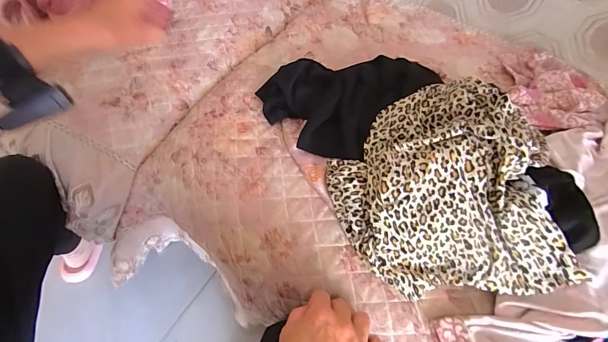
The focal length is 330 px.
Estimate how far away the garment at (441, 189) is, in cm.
40.2
